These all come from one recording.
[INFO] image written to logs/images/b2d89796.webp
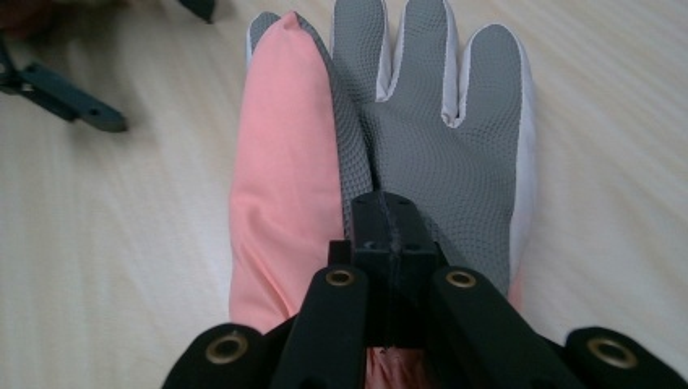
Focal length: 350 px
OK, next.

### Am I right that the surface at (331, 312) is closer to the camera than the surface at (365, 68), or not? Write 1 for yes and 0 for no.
1

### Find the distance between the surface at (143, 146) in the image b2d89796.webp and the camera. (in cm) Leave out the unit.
17.9

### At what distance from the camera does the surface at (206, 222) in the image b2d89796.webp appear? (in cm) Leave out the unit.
15.5

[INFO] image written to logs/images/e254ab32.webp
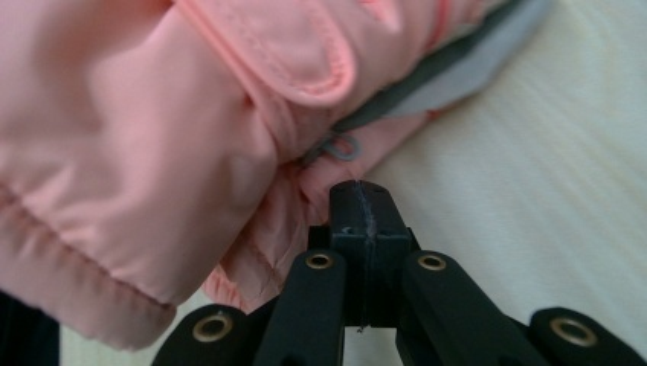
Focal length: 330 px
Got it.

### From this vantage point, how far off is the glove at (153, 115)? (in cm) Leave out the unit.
7.4

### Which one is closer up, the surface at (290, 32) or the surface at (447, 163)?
surface at (290, 32)

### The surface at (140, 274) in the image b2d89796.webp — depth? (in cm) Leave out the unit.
15.0

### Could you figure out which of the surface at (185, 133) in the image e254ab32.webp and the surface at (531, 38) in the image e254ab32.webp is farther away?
surface at (531, 38) in the image e254ab32.webp

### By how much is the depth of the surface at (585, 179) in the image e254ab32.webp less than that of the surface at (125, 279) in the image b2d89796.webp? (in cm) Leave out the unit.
3.1

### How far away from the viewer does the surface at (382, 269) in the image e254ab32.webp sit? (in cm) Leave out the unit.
7.6

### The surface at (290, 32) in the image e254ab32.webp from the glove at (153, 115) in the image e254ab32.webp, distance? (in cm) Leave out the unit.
3.8

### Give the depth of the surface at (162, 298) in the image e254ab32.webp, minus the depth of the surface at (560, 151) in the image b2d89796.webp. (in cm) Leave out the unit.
-6.6

